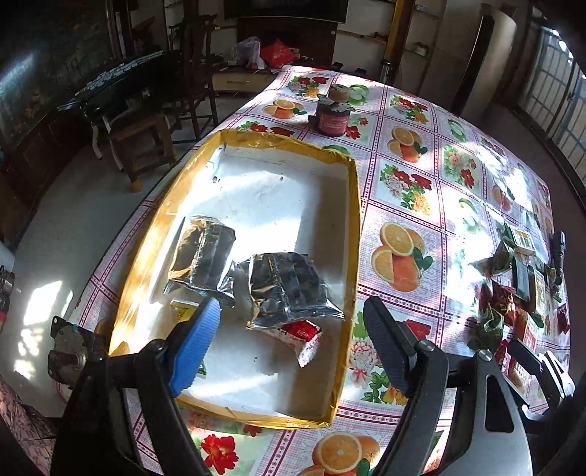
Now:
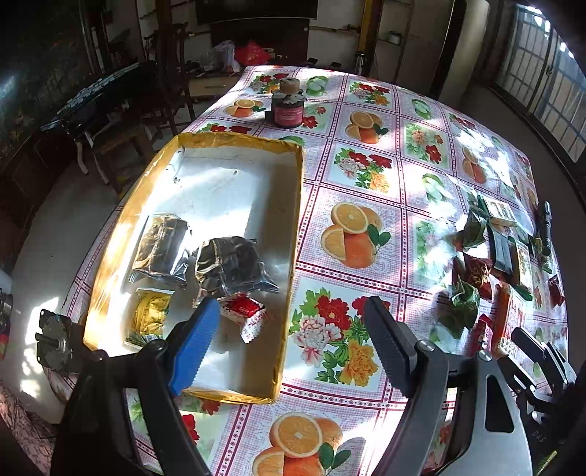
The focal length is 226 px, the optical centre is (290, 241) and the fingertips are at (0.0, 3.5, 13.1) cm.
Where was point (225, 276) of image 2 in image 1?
[287, 299]
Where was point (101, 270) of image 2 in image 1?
[131, 276]
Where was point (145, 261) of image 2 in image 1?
[185, 271]
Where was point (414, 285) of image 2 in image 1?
[451, 310]
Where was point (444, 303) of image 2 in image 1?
[472, 327]
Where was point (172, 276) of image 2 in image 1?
[218, 291]
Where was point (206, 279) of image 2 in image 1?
[265, 300]
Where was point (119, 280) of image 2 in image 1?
[150, 288]
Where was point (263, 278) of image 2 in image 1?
[328, 302]
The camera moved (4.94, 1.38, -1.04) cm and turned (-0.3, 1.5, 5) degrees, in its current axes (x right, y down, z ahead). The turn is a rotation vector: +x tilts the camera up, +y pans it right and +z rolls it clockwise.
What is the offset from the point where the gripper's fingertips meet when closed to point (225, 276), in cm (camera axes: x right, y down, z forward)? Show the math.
Match in image 1: (287, 299)
Lens distortion: small
With the camera's turn undone = (287, 299) rotated by (0.3, -1.5, -5) degrees = (286, 298)
Shift in x = 286 - 225 = 61 px
Pixels from centre = 286 - 290 = -4 px
Depth = (focal length * move right - pixels from centre * move ahead) / shift = (226 * 4.94 - (-4) * (-1.04)) / 61 = (1116.44 - 4.16) / 61 = 1112.28 / 61 = 18.2 cm
Right of the camera ≈ -5.5 cm
Down from the camera ≈ 3.0 cm
From the fingertips = (right, down, depth) - fingertips = (-5.5, 3.0, 18.2) - (0.0, 3.5, 13.1) = (-5.5, -0.5, 5.1) cm
Between the fingers? no
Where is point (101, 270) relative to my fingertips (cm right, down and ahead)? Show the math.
Match in image 1: (131, 276)
Lens distortion: too large to triangulate
Depth by eye ≈ 16.1 cm
Right of the camera ≈ -18.5 cm
Down from the camera ≈ 2.8 cm
From the fingertips = (right, down, depth) - fingertips = (-18.5, 2.8, 16.1) - (0.0, 3.5, 13.1) = (-18.5, -0.7, 3.0) cm
Between the fingers? no
